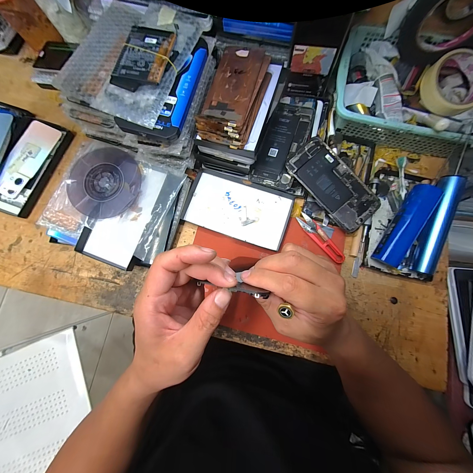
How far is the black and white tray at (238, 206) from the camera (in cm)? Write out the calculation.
Endpoints: (189, 193), (287, 224)
True span ~ 18.3 cm
Span in the image = sqrt((287 - 189)**2 + (224 - 193)**2) = 103 px
Focal length ~ 200 px
Depth = focal length * true span / span in the image = 200 * 18.3 / 103 = 35.5 cm
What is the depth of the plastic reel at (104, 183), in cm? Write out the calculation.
Endpoints: (66, 183), (142, 183)
True span ~ 12.9 cm
Span in the image = 142 - 66 = 76 px
Depth = focal length * true span / span in the image = 200 * 12.9 / 76 = 33.9 cm
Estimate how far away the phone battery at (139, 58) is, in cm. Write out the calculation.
Endpoints: (158, 29), (131, 91)
True span ~ 8.7 cm
Span in the image = sqrt((158 - 131)**2 + (91 - 29)**2) = 68 px
Depth = focal length * true span / span in the image = 200 * 8.7 / 68 = 25.6 cm
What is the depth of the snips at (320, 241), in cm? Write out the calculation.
Endpoints: (300, 215), (344, 260)
True span ~ 10.6 cm
Span in the image = sqrt((344 - 300)**2 + (260 - 215)**2) = 63 px
Depth = focal length * true span / span in the image = 200 * 10.6 / 63 = 33.7 cm
